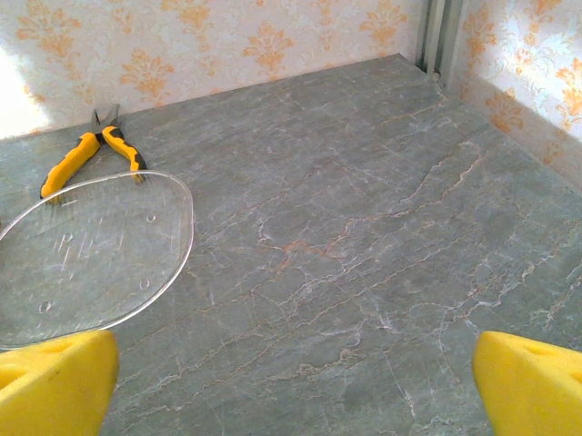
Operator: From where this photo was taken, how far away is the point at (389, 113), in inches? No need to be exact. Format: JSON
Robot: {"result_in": 14}
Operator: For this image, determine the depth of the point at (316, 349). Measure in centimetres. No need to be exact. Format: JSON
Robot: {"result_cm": 19}
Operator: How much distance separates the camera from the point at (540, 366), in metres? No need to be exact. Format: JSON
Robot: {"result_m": 0.07}
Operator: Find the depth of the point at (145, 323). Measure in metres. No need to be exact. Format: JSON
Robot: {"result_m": 0.22}
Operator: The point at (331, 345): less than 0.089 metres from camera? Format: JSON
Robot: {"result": false}
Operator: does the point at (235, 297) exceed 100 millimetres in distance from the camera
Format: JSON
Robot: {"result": true}
